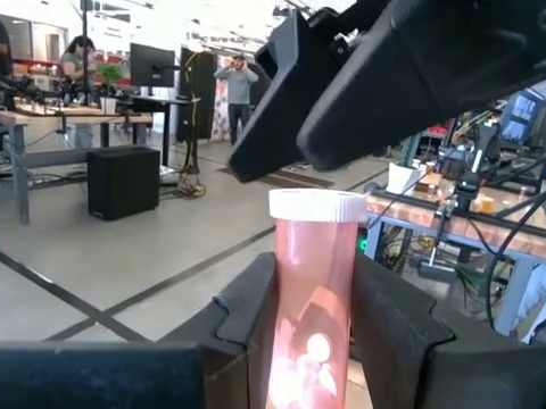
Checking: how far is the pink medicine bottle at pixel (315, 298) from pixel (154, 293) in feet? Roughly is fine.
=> 8 ft
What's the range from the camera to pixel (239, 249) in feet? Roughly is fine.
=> 10 ft
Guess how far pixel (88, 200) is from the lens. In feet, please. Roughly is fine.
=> 12 ft
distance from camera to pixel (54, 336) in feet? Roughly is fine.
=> 6 ft
